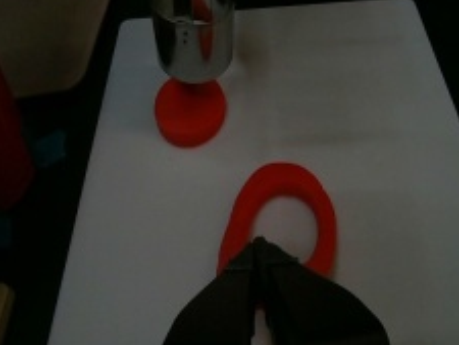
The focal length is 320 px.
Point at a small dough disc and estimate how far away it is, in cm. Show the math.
Pixel: (192, 113)
Edge pixels: (156, 114), (225, 114)
Size in the image = 225 − 156 = 69 px
Physical size ≈ 5.0 cm
Distance = focal length × physical size / size in the image = 320 × 5.0 / 69 = 23.2 cm
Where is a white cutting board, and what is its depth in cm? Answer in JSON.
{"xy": [406, 166], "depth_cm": 21.0}
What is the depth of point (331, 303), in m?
0.09
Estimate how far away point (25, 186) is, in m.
0.22
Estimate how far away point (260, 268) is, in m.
0.13
